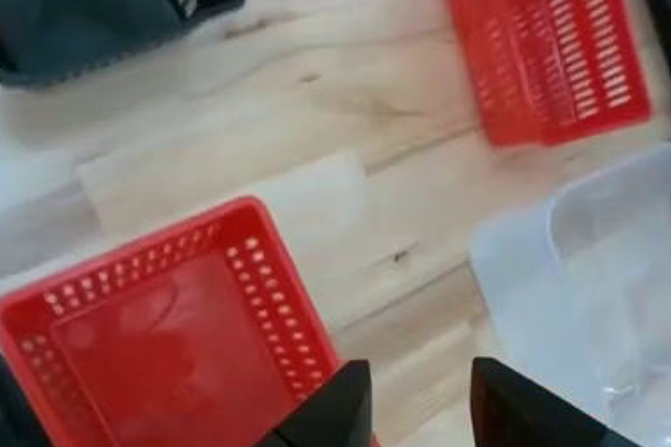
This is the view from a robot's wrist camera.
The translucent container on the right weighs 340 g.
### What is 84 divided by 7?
It is 12

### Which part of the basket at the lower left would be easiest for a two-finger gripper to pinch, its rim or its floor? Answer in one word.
Rim

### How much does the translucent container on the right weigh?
340 g

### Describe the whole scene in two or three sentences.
The camera looks down on a pale wooden surface holding two red plastic baskets with slotted sides and a whitish translucent container. A dark object is partly visible at the top left. The gripper's fingers show at the bottom edge.

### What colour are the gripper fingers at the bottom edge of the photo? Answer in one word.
Black

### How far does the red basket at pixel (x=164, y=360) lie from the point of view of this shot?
278 millimetres.

